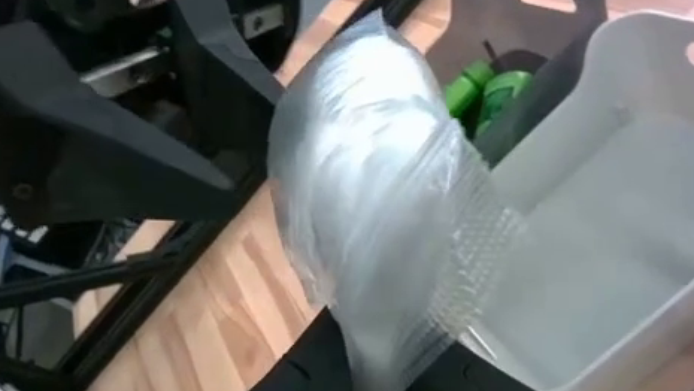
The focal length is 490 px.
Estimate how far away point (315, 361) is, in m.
0.07
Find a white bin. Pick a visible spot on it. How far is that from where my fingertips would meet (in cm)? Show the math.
Where the fingertips would meet: pixel (375, 324), depth ≈ 10.9 cm
White bin: pixel (652, 181), depth ≈ 29.8 cm
Ahead = object depth - fingertip depth = 29.8 - 10.9 = 18.9 cm
Right of the fingertips ≈ 19.0 cm
Down from the fingertips ≈ -5.5 cm
Distance = √(ahead² + right² + down²) = √(18.9² + 19.0² + (-5.5)²) = 27.4 cm
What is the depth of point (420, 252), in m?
0.07
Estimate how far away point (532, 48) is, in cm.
40.2
